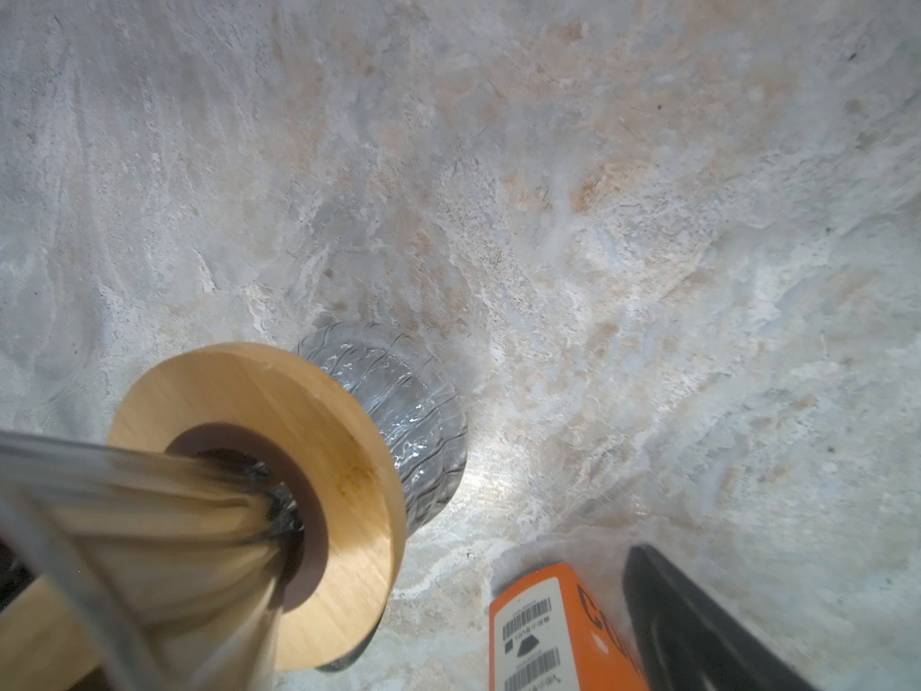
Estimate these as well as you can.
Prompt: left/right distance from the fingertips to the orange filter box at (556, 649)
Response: right by 5.0 cm

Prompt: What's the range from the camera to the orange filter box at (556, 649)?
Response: around 16.7 cm

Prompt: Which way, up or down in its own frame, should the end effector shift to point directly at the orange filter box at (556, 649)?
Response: down

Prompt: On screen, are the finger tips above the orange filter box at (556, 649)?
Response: yes

